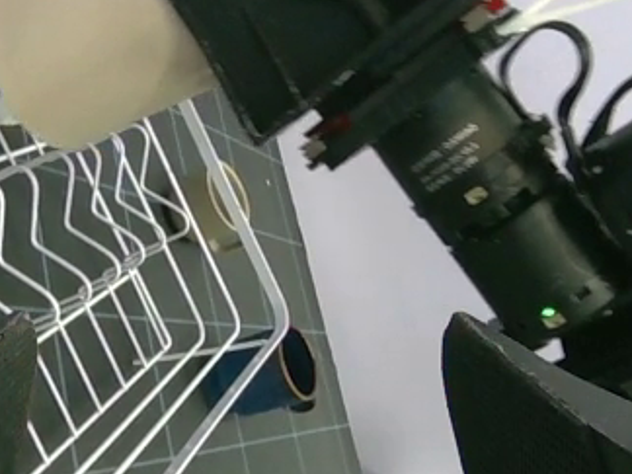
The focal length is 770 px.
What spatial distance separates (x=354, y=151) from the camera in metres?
0.30

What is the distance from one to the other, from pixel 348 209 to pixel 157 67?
68.0cm

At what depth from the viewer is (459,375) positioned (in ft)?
0.47

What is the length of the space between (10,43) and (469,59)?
18.9 centimetres

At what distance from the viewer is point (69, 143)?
1.132 feet

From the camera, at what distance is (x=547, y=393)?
0.11 m

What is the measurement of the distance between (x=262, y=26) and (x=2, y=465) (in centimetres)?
20.4

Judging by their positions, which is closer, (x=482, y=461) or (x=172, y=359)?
(x=482, y=461)

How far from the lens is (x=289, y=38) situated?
28.6 cm

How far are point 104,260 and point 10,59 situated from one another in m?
0.27

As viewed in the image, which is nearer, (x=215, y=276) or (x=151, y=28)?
(x=151, y=28)

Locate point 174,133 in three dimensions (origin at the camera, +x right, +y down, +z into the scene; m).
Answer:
(-0.137, -0.099, 0.731)

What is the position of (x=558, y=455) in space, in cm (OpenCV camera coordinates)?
(3.1, 2.8, 9.9)

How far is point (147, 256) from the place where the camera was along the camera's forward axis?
614 millimetres

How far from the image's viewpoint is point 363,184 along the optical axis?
3.216 feet

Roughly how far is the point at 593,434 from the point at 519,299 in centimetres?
22.0

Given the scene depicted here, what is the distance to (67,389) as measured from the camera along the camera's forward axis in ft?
1.60

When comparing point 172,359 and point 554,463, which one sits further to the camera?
point 172,359

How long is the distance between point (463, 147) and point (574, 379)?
0.19m

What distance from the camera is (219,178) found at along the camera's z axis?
53.3 centimetres

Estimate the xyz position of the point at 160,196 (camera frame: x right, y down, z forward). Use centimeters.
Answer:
(-13.8, -3.6, 67.3)

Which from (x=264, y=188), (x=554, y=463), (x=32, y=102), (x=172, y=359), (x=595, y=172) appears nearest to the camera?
(x=554, y=463)

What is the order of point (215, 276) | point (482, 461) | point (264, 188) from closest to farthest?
point (482, 461) < point (215, 276) < point (264, 188)
